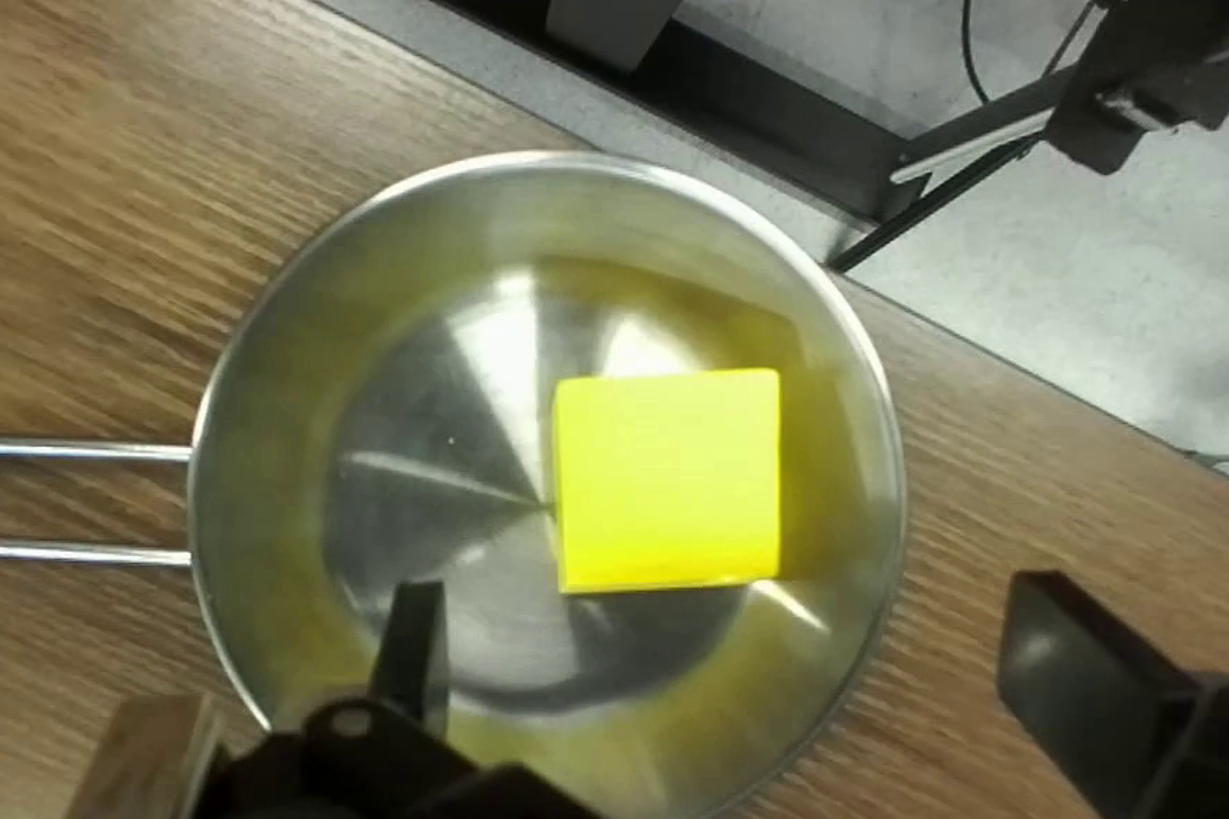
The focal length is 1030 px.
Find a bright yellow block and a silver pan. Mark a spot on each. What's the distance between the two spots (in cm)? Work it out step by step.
Bright yellow block: pixel (666, 438), depth ≈ 19.1 cm
Silver pan: pixel (529, 270), depth ≈ 20.9 cm
Offset across the image ≈ 4.4 cm
Depth offset = 20.9 - 19.1 = 1.8 cm
Distance = sqrt(offset across the image^2 + depth offset^2) = sqrt(4.4^2 + 1.8^2) = 4.8 cm
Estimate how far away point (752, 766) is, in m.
0.217
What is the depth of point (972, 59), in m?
0.887
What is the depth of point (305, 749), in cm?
11.2
